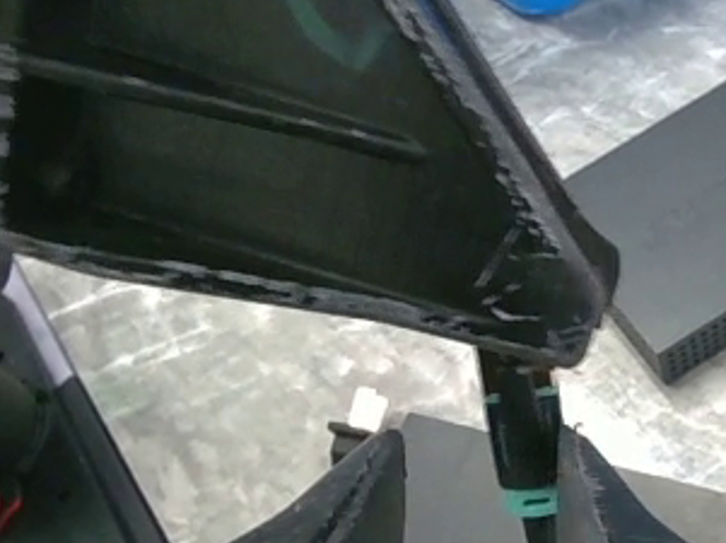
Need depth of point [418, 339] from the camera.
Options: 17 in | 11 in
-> 17 in
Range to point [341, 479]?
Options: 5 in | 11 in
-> 5 in
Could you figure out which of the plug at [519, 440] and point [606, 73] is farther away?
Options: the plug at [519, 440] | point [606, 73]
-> point [606, 73]
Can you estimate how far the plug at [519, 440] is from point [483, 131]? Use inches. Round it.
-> 2 in
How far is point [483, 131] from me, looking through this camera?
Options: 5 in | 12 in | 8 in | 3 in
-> 5 in
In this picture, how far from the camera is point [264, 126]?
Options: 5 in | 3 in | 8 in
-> 5 in
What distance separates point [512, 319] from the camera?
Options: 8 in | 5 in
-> 5 in
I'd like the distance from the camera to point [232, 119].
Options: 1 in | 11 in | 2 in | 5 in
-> 5 in
